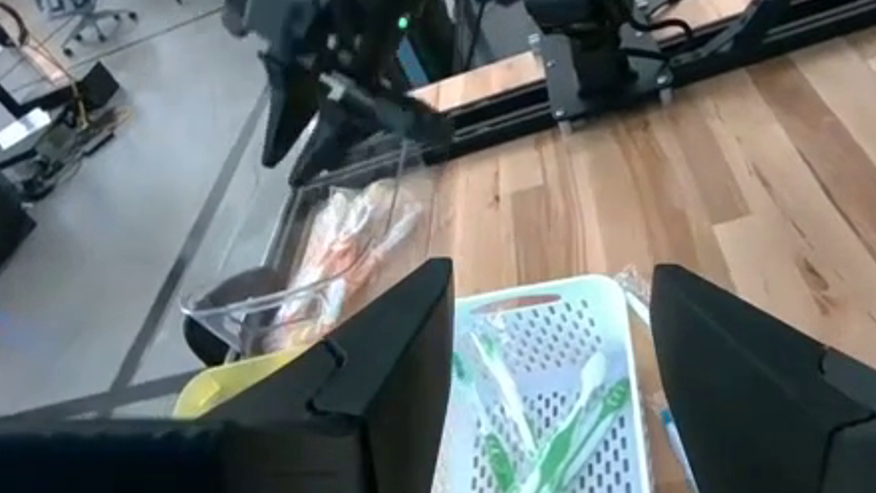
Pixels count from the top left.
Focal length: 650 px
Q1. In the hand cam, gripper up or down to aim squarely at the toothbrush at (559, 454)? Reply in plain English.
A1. To point right at the toothbrush at (559, 454), the image-frame shift for the gripper is down.

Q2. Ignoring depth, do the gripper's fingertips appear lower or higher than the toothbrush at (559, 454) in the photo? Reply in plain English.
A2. In the photo, the gripper's fingertips appear higher than the toothbrush at (559, 454).

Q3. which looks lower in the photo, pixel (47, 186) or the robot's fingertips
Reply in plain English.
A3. In the photo, the robot's fingertips appear lower than pixel (47, 186).

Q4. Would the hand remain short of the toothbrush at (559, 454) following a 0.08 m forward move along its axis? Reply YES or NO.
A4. YES.

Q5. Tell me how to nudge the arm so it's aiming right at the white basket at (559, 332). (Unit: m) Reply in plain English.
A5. The gripper is lined up with the white basket at (559, 332) once it moves 0.028 m right and 0.174 m down.

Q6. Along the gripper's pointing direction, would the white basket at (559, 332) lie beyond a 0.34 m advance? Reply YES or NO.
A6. NO.

